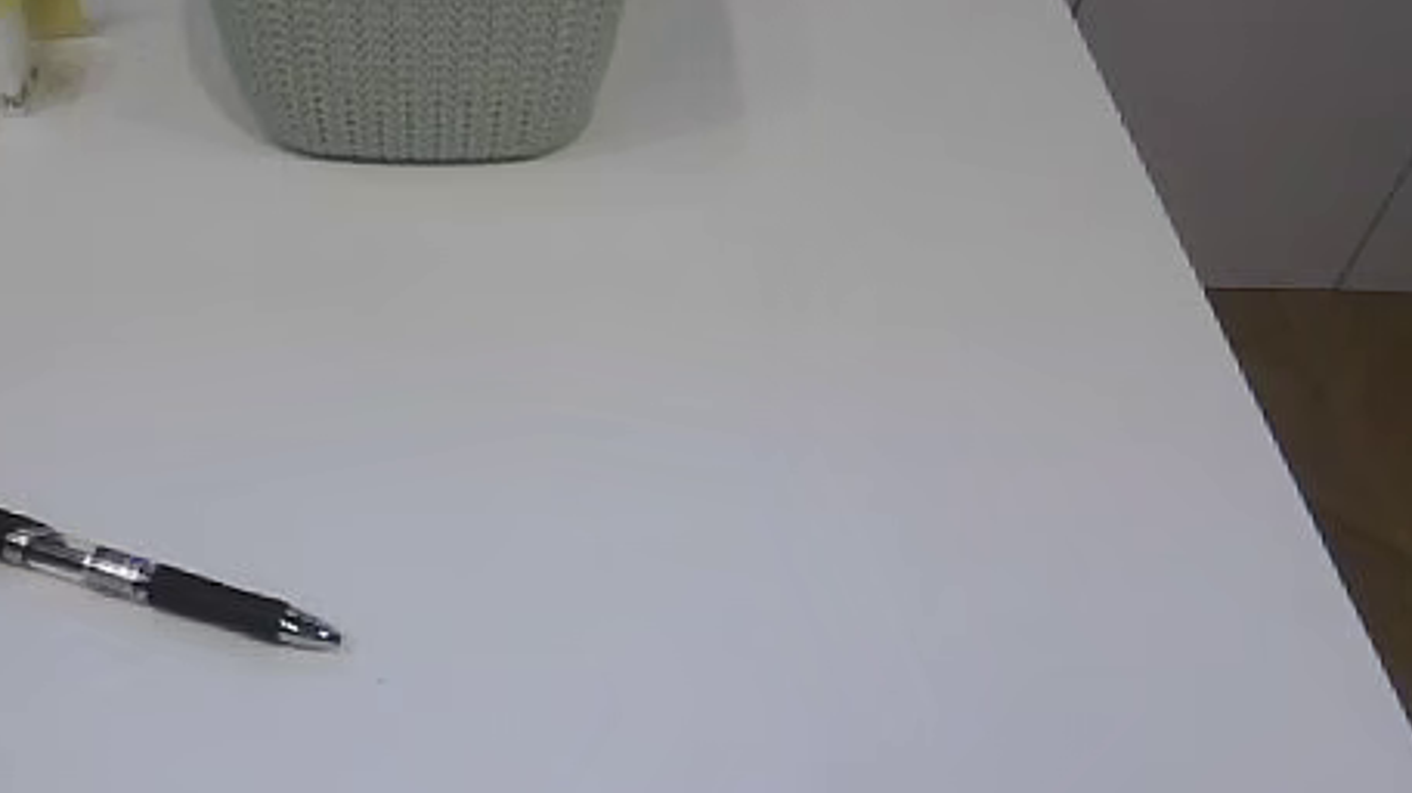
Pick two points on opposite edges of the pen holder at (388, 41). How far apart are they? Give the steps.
True size ≈ 13.2 cm
Edges: (224, 41), (611, 41)
Apparent size = 611 − 224 = 387 px
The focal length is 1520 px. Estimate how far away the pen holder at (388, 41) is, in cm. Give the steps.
Distance from the camera = focal length × true size ÷ apparent size = 1520 × 13.2 ÷ 387 = 51.8 cm
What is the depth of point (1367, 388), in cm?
161.5
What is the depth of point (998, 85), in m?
0.61
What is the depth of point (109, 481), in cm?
44.6
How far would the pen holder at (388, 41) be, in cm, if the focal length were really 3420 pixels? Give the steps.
Distance from the camera = focal length × true size ÷ apparent size = 3420 × 13.2 ÷ 387 = 116.7 cm
